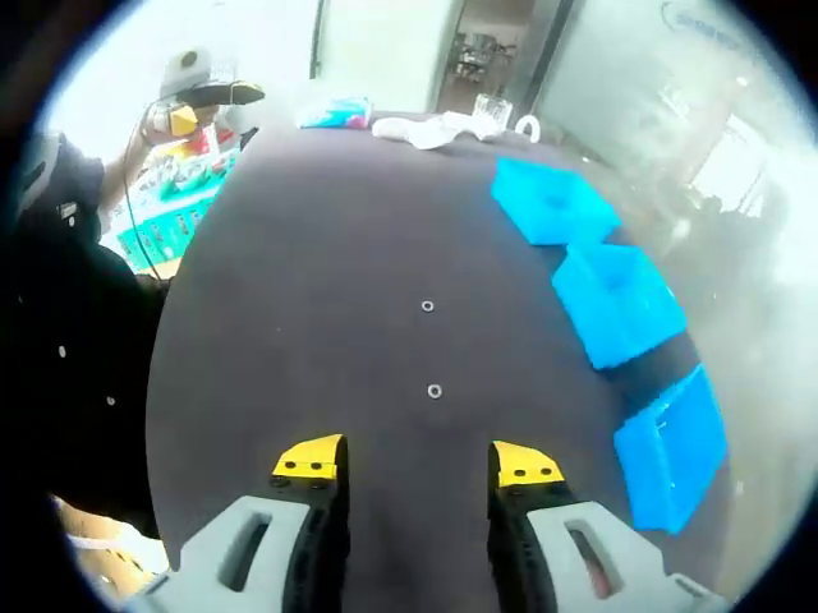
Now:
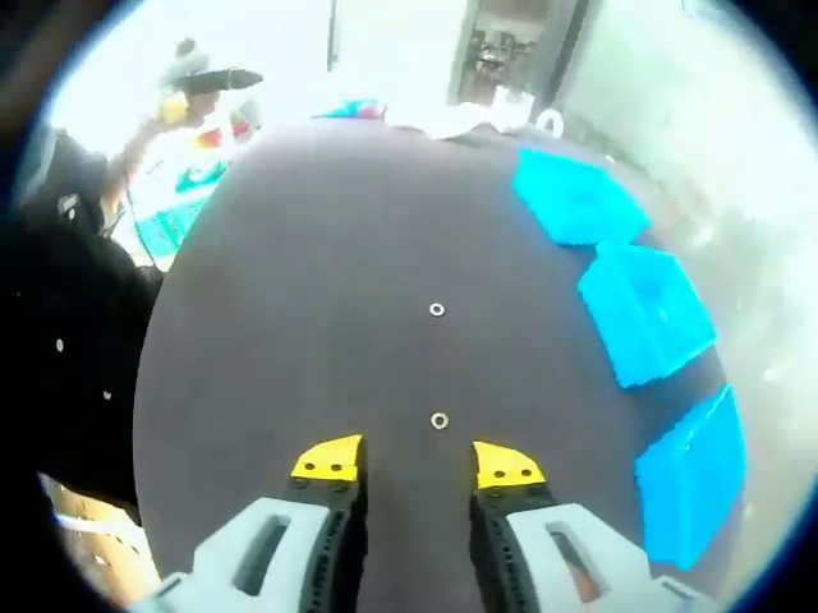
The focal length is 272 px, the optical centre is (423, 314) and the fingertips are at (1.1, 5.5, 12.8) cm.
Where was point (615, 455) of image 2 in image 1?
[594, 433]
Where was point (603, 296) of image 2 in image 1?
[576, 290]
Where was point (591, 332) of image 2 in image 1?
[566, 323]
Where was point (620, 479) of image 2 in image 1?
[600, 453]
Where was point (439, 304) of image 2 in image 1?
[429, 301]
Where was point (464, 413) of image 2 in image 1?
[453, 401]
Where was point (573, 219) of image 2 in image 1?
[547, 221]
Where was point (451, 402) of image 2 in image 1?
[441, 392]
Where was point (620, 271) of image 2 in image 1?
[591, 267]
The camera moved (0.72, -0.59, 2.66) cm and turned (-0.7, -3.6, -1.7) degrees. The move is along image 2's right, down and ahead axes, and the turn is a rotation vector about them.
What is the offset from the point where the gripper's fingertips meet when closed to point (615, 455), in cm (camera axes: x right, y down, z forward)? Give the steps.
Same point in image 1: (594, 433)
Lens distortion: too large to triangulate
Depth by eye ≈ 14.9 cm
Right of the camera ≈ 14.8 cm
Down from the camera ≈ 10.8 cm
Offset = (right, down, depth) − fingertips = (14.8, 10.8, 14.9) − (1.1, 5.5, 12.8) = (13.7, 5.3, 2.1) cm
Would closing now pinch that exact spot? no
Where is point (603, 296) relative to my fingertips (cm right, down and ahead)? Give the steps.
Same point in image 1: (576, 290)
Lens distortion: too large to triangulate
Depth by eye ≈ 19.2 cm
Right of the camera ≈ 15.2 cm
Down from the camera ≈ -1.5 cm
Offset = (right, down, depth) − fingertips = (15.2, -1.5, 19.2) − (1.1, 5.5, 12.8) = (14.1, -7.0, 6.4) cm
Would closing now pinch that exact spot? no
